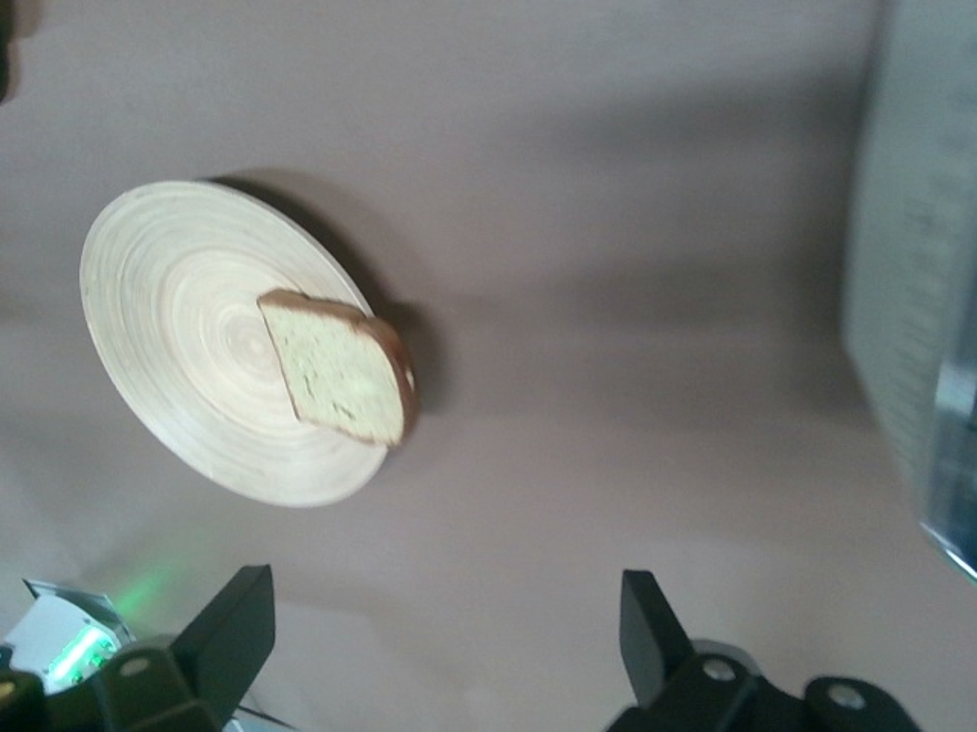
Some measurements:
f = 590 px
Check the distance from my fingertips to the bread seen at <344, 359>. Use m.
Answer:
0.305
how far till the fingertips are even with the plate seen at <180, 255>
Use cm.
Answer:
33.7
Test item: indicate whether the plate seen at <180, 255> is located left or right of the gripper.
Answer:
left
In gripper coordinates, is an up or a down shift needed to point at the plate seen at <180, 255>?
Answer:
up
